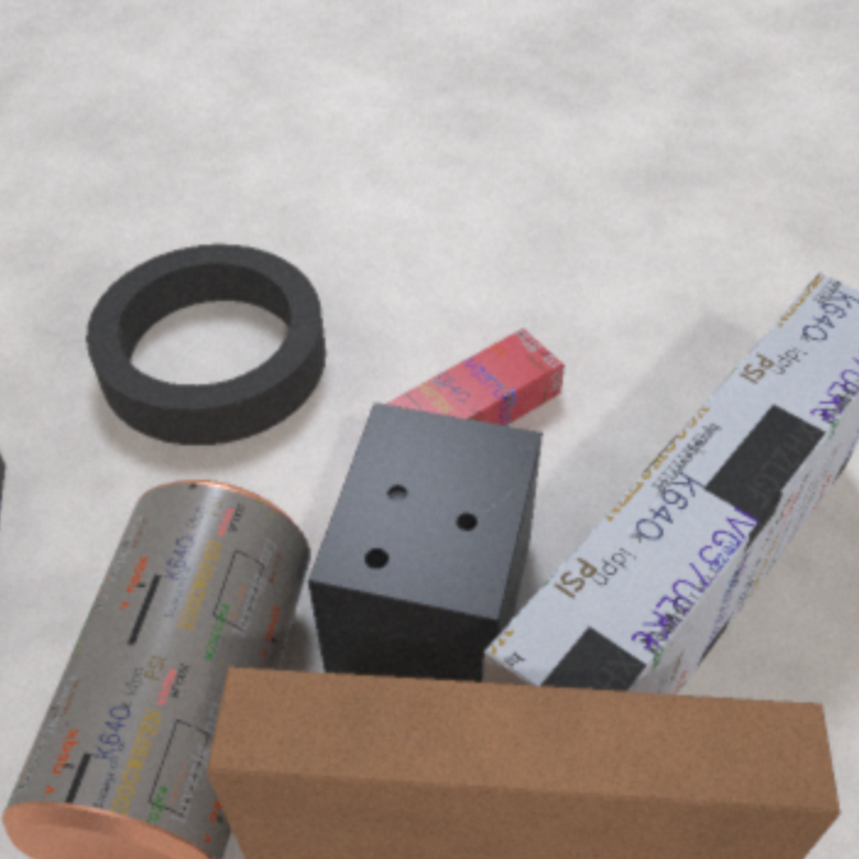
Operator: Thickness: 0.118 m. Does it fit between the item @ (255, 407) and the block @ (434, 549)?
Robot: No.
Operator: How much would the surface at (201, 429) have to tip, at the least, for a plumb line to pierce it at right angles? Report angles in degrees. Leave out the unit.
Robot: 90
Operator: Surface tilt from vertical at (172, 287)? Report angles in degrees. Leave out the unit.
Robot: 1
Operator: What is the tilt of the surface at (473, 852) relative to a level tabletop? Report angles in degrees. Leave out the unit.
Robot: 90
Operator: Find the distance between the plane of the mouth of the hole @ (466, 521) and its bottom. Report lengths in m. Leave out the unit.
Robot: 0.008
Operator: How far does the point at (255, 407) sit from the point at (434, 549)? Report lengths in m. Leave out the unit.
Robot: 0.140
